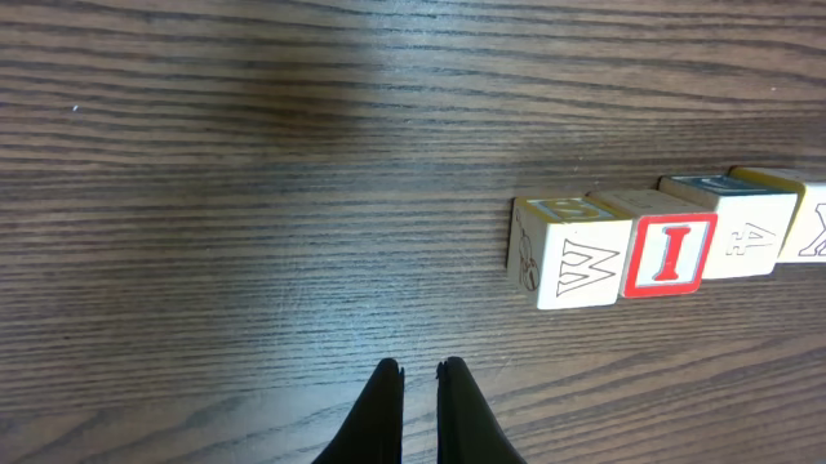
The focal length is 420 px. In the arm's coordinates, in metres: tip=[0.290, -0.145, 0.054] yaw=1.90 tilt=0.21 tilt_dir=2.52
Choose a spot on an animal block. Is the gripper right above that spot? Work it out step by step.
Animal block: pixel (569, 231)
Going straight down, the gripper lands at: (383, 267)
Gap right in the image ≈ 0.054 m
Gap up in the image ≈ 0.022 m
Image right, in the arm's axes = (cos(yaw), sin(yaw)) = (cos(1.90), sin(1.90)) = (-0.323, 0.946)
Image up, in the arm's axes = (-sin(yaw), cos(yaw)) = (-0.946, -0.323)
Move = gap right * image right + gap up * image up = 0.054 * (-0.323, 0.946) + 0.022 * (-0.946, -0.323) = (-0.038, 0.044) m
Goal = tip + move = (0.290, -0.145) + (-0.038, 0.044) = (0.252, -0.101) m
Distance to move = sqrt((-0.038)^2 + 0.044^2) = 0.058 m
Lined up (within 0.02 m)? 0.058 >= 0.02, so no
